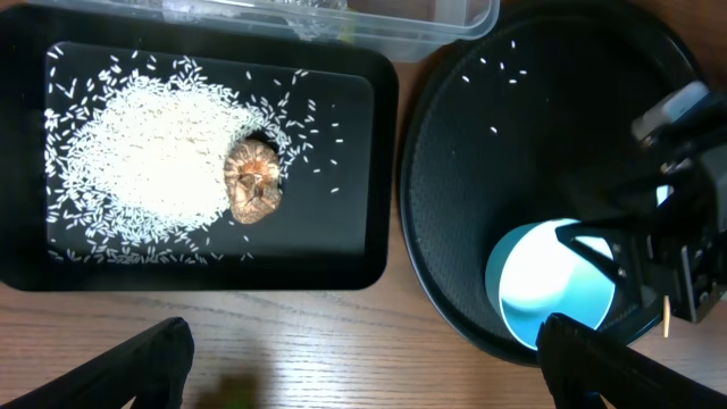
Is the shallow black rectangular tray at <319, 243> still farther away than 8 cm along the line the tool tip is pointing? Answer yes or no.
yes
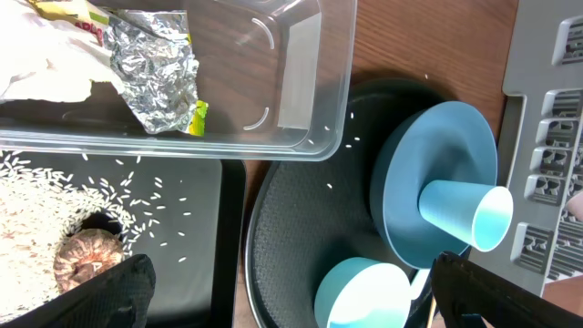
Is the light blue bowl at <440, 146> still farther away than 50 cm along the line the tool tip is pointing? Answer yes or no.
no
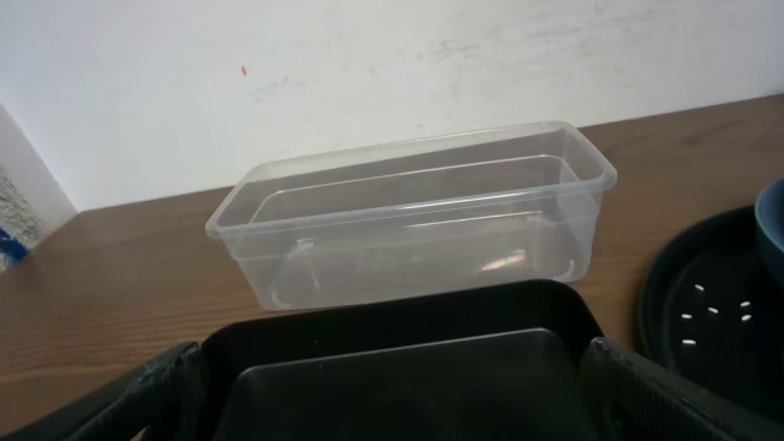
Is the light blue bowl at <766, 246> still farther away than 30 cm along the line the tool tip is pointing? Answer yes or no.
no
